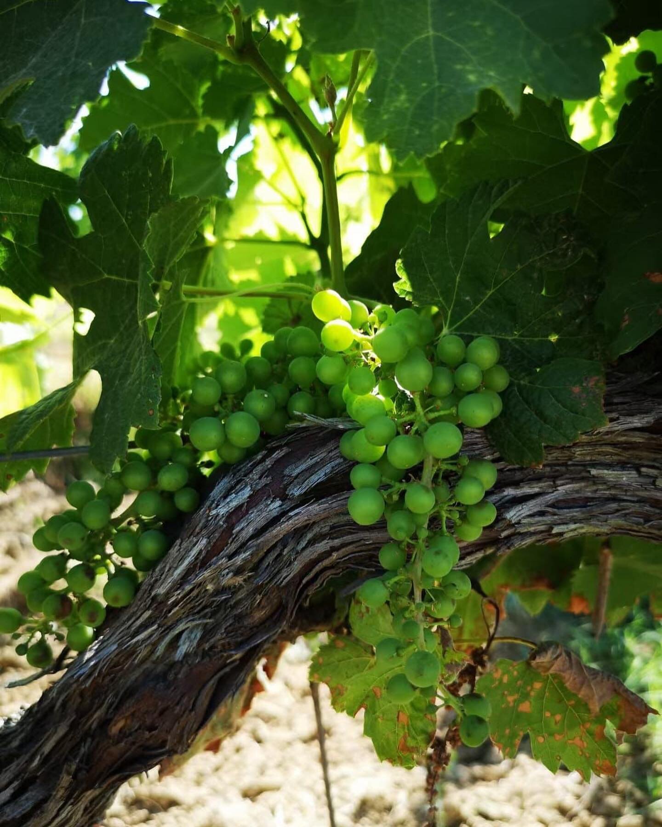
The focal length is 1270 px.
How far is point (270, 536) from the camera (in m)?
0.49
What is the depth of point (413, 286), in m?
0.49
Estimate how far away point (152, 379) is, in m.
0.47
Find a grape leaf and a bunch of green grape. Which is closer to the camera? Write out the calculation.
Grape leaf: at (111, 284), depth ~ 52.2 cm
Bunch of green grape: at (415, 475), depth ~ 47.1 cm
Comparison: 47.1 < 52.2
Answer: bunch of green grape
